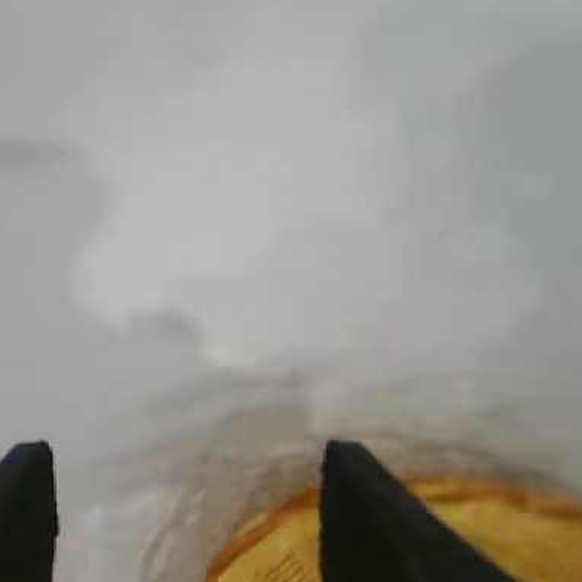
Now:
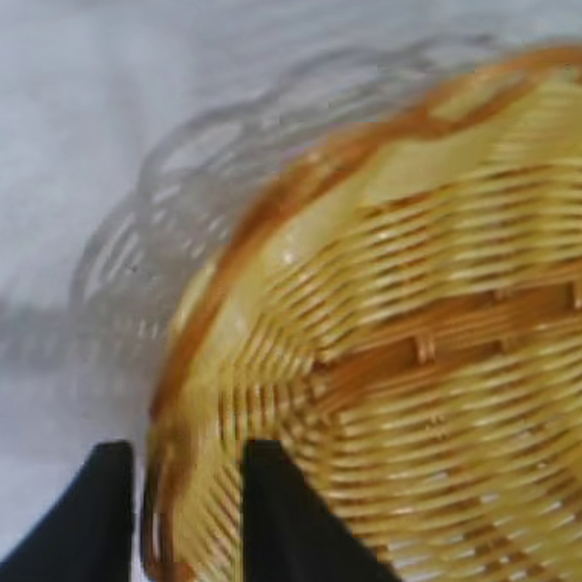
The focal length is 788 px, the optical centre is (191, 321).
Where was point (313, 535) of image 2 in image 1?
on the gripper
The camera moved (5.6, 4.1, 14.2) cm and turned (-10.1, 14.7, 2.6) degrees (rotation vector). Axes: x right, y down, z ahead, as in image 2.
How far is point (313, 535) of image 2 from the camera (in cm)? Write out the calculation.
Same point in image 1: it moves with the camera, so can't triangulate
Depth ≈ 9.9 cm
